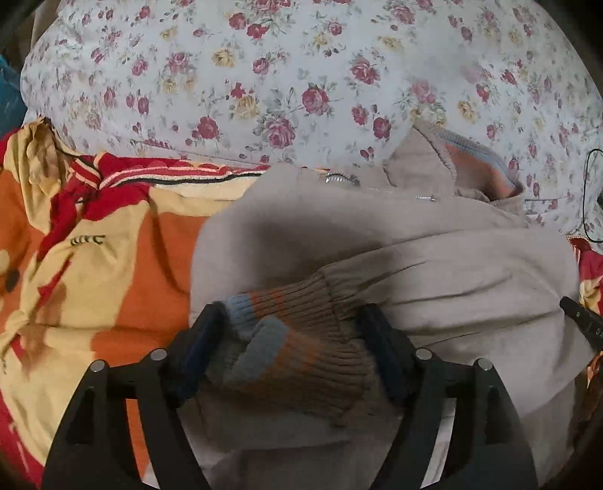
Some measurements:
Give me the depth of the point at (311, 74).
=> 171 mm.
Find the depth of the point at (299, 55).
=> 165 mm.
Say which is nearer to the lens: the point at (354, 259) or the point at (345, 208).
=> The point at (354, 259).
Estimate how far the point at (354, 259) lies from the point at (473, 189) in the physical scene.
=> 192 mm.
How far is the point at (311, 74) from the point at (299, 55)?
=> 24 mm.
I'm trying to tell which is farther from the camera, the point at (473, 189) or the point at (452, 353).
=> The point at (473, 189).
